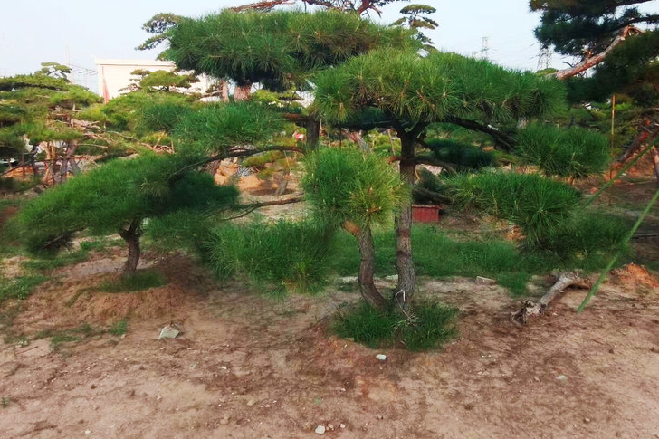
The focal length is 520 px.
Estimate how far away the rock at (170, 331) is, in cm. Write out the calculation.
Edges: (159, 333), (181, 333)
True size ~ 18.9 cm
Size in pixels = 181 - 159 = 22 px
Depth = focal length * true size / size in pixels = 520 * 18.9 / 22 = 446.7 cm
